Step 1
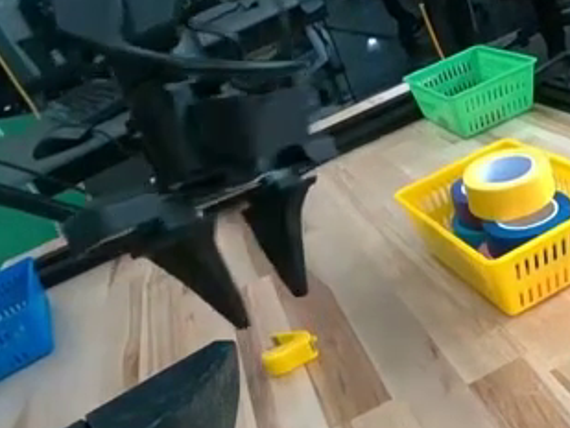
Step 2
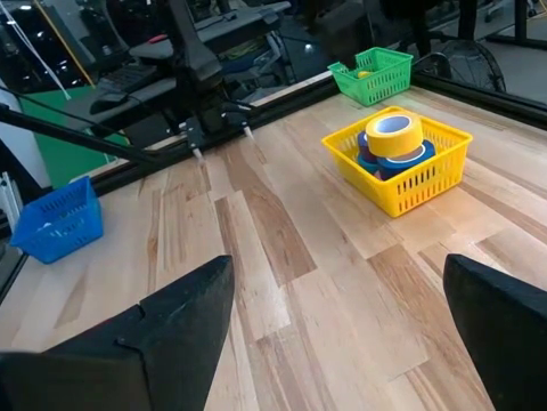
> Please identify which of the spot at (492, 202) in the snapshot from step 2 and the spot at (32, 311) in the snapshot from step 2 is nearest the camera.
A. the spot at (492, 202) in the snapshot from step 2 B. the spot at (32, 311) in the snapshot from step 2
A
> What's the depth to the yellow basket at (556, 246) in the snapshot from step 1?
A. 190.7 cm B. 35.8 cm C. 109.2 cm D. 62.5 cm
B
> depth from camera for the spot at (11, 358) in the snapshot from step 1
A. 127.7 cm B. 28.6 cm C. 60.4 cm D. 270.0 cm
C
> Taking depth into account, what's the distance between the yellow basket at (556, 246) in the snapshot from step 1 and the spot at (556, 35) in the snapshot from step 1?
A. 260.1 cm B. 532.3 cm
A
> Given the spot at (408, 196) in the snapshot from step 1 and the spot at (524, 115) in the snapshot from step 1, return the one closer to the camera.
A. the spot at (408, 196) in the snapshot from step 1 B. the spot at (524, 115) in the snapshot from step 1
A
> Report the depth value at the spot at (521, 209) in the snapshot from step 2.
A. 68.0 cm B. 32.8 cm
B
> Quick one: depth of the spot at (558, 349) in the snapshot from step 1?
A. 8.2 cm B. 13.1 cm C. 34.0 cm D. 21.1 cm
C
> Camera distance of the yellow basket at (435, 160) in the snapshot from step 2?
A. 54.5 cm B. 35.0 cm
B
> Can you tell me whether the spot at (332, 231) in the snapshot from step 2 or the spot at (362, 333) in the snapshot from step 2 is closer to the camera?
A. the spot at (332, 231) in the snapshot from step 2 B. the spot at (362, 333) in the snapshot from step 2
B
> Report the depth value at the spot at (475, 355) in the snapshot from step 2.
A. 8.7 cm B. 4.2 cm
A
